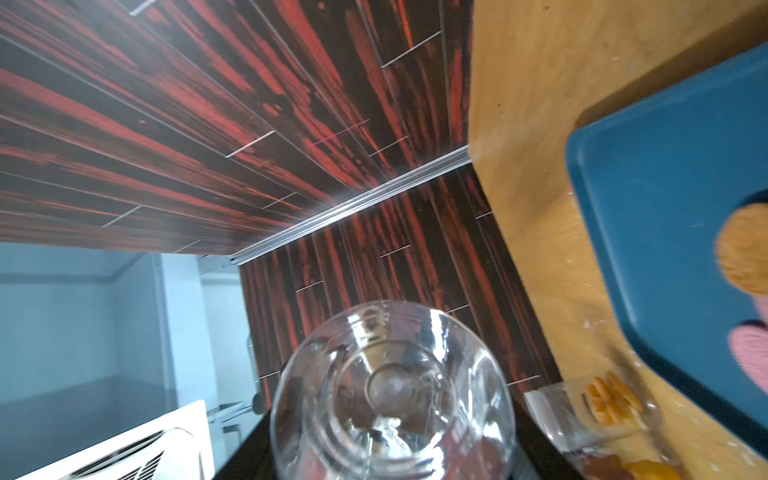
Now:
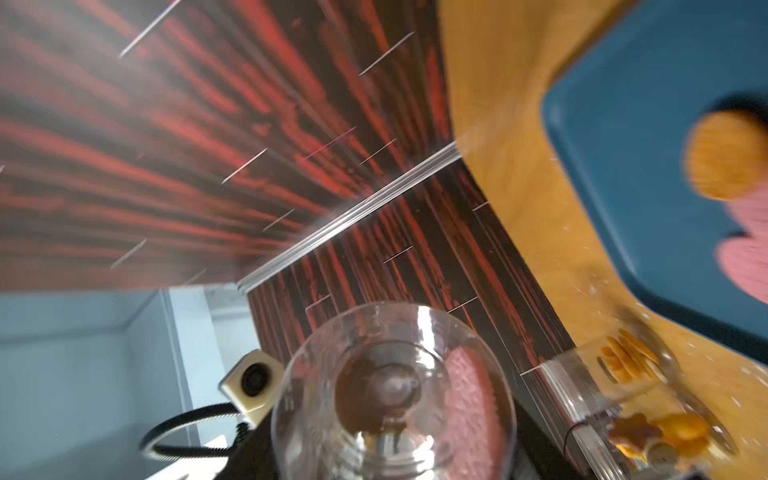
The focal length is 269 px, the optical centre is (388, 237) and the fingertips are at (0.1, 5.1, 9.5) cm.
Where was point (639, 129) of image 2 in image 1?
[671, 195]
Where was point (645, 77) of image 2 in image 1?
[689, 147]
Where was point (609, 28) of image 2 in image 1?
[661, 89]
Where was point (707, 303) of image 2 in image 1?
[706, 375]
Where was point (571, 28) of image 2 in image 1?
[614, 71]
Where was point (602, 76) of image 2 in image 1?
[640, 132]
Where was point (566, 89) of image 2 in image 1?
[597, 132]
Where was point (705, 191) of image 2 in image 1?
[732, 278]
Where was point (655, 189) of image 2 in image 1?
[676, 256]
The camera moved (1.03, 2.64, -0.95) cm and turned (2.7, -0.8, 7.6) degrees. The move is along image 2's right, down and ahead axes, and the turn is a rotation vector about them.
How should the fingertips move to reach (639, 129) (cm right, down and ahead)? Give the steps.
Same point in image 1: (671, 195)
Lens distortion: small, but non-square pixels can throw off triangulation
Depth: about 18.6 cm
Right of the camera: about 17.4 cm
Down from the camera: about -7.0 cm
From the fingertips = (right, down, depth) - fingertips = (17.4, -7.0, 18.6) - (0.1, 5.1, 9.5) = (17.3, -12.1, 9.1) cm
Between the fingers? no
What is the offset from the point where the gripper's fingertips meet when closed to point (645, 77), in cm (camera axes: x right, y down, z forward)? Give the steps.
Same point in image 1: (689, 147)
Lens distortion: small, but non-square pixels can throw off triangulation
Depth: about 16.3 cm
Right of the camera: about 15.6 cm
Down from the camera: about -9.1 cm
From the fingertips = (right, down, depth) - fingertips = (15.6, -9.1, 16.3) - (0.1, 5.1, 9.5) = (15.5, -14.2, 6.8) cm
Between the fingers? no
